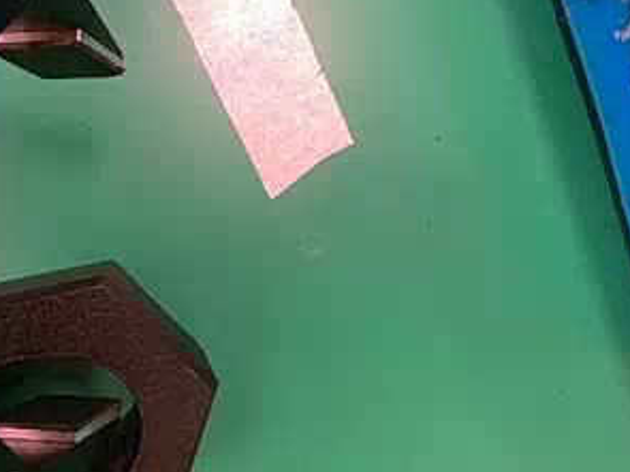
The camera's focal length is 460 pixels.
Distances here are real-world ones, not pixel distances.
Query: What's the straight distance from the spot at 549,206 over to the spot at 332,203? Tell me briefly.
Result: Looks like 5.5 inches.
Query: How far would I have to move to get from the spot at 626,344 to the spot at 5,310 in a straight line? Tell me briefly.
Result: Roughly 13.4 inches.
Query: I need the actual distance from the spot at 601,434 to the spot at 549,355, not the on-screen one. Tell me briefly.
Result: Somewhere around 3.0 inches.
Query: So is the spot at 549,355 further from the camera than 8 inches, would you say? Return a boolean.
Result: True
Query: From the camera, how far is the spot at 5,310? Tell me briefly.
Result: Looks like 5.1 inches.
Query: In this picture, how far from the camera is the spot at 549,206? Tell me briefly.
Result: 10.4 inches or so.
